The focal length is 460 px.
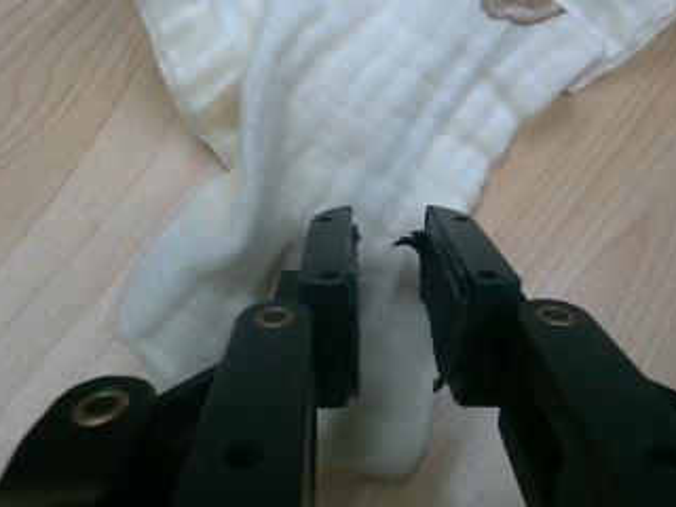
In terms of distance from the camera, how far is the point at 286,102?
0.348ft

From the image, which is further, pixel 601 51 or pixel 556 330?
pixel 601 51

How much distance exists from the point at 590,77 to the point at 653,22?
0.03 metres

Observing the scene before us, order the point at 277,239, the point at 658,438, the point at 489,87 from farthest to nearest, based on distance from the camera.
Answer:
the point at 489,87 → the point at 277,239 → the point at 658,438

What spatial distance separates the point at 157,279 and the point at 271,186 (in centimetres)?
3.1

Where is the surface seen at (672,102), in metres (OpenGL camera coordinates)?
(0.102, 0.046, -0.134)

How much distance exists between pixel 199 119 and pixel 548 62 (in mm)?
96

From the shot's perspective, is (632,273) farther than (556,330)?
Yes

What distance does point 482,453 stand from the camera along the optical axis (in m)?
0.10

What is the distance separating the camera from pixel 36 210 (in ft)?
0.37

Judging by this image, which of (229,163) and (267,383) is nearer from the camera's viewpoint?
(267,383)

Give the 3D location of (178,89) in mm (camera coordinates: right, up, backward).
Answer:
(-40, 41, -117)

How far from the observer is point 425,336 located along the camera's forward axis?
97 millimetres

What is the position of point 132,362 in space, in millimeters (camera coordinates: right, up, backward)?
(-44, -23, -100)

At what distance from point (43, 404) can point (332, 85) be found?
95 millimetres

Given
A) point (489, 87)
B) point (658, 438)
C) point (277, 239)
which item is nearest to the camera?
point (658, 438)

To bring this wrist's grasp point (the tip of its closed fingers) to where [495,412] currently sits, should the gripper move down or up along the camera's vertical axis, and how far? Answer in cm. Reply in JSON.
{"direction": "down", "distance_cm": 3.4}

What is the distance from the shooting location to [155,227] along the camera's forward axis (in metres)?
0.11

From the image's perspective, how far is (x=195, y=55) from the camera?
0.11 metres

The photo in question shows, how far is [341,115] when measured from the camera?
0.11 meters

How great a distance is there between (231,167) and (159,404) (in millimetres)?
69

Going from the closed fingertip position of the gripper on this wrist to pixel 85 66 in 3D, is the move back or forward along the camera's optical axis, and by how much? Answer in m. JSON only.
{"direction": "forward", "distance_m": 0.018}

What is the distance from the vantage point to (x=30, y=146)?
12.0 centimetres

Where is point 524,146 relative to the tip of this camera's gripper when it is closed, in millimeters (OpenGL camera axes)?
(38, 32, -15)

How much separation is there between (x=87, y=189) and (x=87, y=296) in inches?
1.10

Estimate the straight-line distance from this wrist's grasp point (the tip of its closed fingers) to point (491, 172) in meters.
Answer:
0.04

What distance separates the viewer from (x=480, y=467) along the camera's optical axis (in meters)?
0.10
